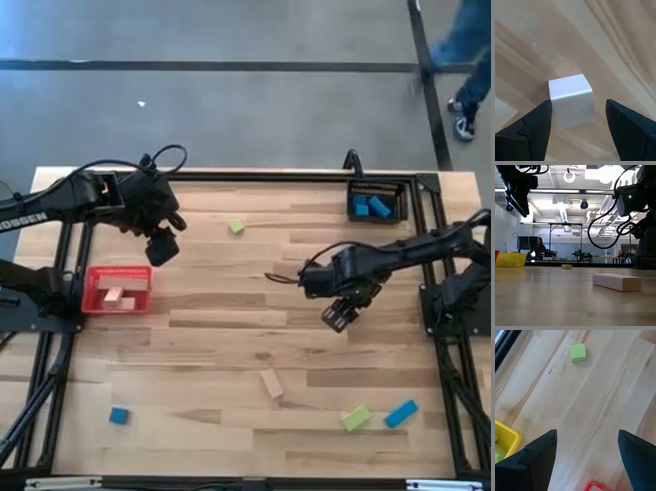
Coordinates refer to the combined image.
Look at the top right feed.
[request] how far from the tan wooden cube located at (570, 99) are the gripper tips right now
[reply] 0.011m
